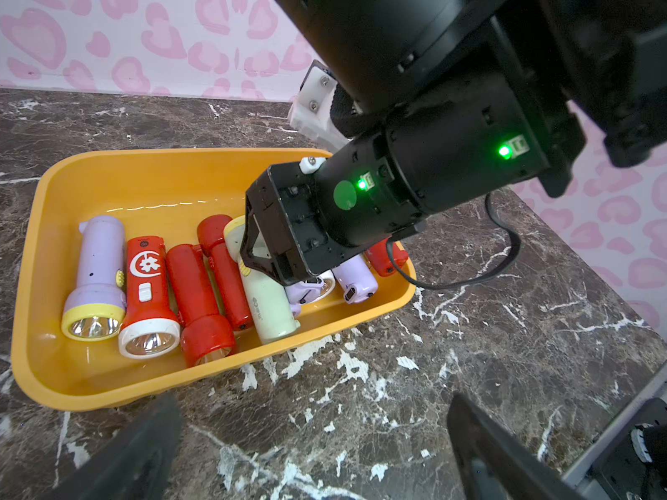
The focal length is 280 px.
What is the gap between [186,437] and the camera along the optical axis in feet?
0.74

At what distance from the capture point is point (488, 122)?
0.11 meters

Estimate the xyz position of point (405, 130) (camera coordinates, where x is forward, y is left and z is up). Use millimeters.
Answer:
(125, -31, 49)

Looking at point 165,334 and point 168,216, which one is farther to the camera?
point 168,216

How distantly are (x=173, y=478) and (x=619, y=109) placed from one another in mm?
318

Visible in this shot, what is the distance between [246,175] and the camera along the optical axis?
0.38 metres

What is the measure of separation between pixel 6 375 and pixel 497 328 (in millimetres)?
538

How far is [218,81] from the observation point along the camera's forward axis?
1.799ft

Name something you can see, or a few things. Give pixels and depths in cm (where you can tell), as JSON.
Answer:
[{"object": "lilac flashlight", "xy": [100, 268], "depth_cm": 24.3}, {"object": "yellow tray", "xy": [63, 389]}, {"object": "flashlights", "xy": [193, 293], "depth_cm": 26.1}, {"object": "white crescent", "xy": [134, 265], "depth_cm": 25.9}, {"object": "pale green flashlight", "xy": [267, 303], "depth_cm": 24.9}]

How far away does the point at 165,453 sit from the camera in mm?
83

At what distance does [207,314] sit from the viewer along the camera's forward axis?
25.4 centimetres

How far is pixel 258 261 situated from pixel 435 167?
0.459 feet

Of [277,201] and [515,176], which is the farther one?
[277,201]

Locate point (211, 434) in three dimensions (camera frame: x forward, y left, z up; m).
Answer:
(0.235, 0.105, -0.149)

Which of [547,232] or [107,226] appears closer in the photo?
[107,226]

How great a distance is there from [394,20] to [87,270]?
296 millimetres

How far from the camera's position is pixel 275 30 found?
1.736ft

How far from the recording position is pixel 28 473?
0.605ft
